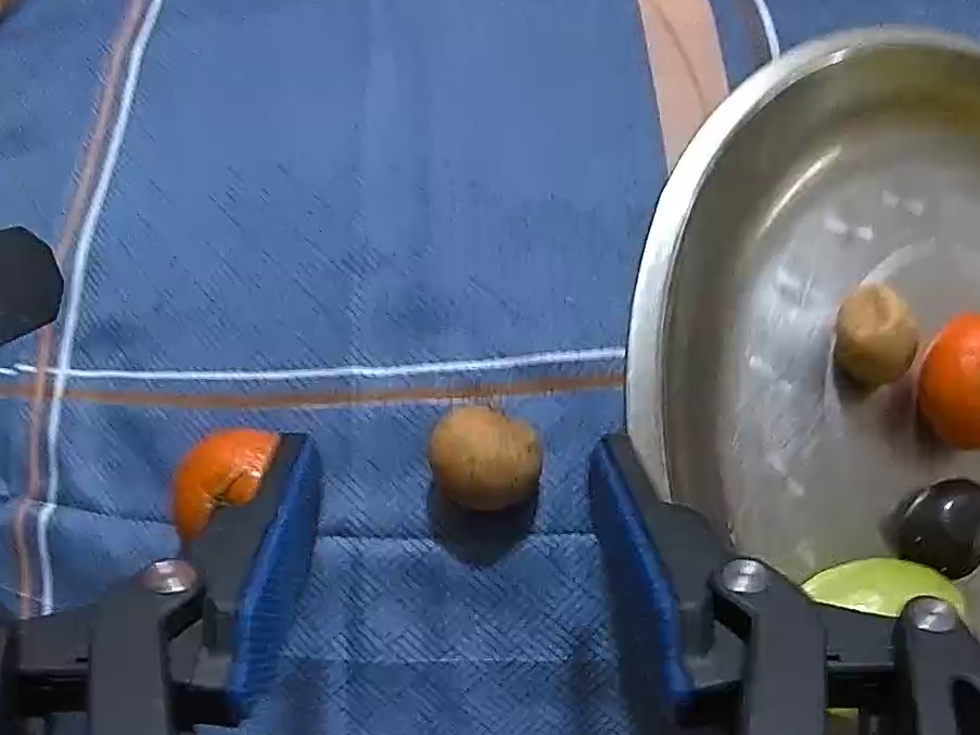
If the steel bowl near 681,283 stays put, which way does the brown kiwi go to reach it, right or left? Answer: Right
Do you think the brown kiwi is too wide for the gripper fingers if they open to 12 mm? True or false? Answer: True
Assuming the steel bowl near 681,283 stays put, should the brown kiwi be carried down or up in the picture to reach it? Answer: Up
